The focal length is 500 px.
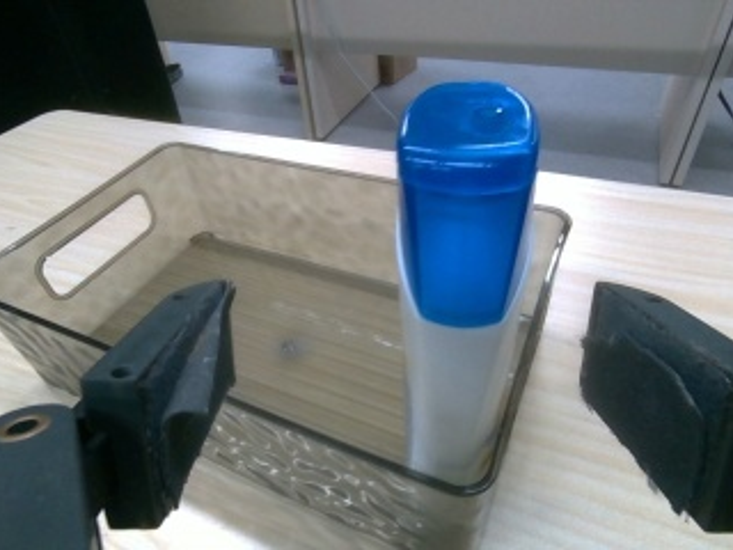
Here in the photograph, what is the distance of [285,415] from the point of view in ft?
0.845

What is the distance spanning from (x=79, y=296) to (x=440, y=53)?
1346 mm

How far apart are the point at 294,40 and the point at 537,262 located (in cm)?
151.2

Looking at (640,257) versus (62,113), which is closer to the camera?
(640,257)

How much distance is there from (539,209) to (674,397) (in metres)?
0.178

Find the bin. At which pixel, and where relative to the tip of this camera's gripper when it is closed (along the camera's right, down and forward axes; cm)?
(255, 457), offset (-5.3, 6.7, 8.8)

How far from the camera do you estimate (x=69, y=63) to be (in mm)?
1133

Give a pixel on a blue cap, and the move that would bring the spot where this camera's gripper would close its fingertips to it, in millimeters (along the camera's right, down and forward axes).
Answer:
(468, 195), offset (13, -23, -10)

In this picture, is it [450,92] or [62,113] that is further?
[62,113]

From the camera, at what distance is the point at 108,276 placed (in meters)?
0.312

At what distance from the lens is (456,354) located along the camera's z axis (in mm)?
121

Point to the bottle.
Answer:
[456, 379]

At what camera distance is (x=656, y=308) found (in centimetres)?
8.5

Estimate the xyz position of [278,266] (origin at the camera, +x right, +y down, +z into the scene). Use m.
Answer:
(-0.061, -0.005, 0.345)

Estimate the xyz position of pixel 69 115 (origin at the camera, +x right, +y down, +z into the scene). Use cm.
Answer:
(-35.6, -19.1, 59.0)

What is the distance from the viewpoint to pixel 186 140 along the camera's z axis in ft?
1.691

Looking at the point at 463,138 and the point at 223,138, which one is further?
the point at 223,138

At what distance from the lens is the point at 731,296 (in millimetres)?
292

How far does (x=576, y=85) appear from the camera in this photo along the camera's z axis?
6.243ft
